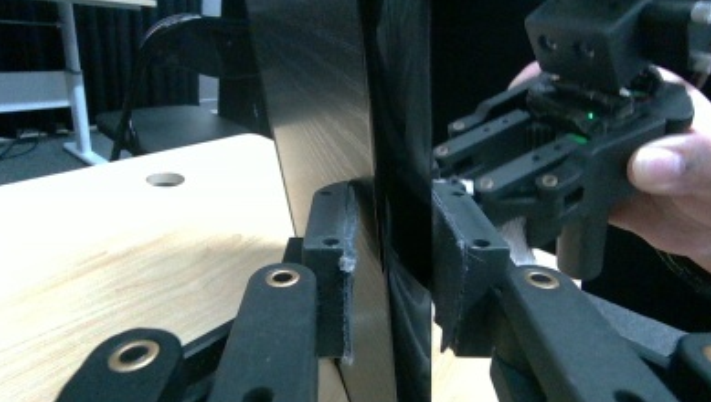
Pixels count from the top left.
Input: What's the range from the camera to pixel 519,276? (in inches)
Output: 2.9 in.
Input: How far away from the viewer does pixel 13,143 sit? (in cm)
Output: 175.0 cm.
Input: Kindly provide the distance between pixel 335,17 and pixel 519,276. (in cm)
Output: 6.5 cm.
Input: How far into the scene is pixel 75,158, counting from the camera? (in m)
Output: 1.752 m.
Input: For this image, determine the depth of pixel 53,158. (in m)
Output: 1.717 m.
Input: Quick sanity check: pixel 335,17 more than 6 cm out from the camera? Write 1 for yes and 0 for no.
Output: 1
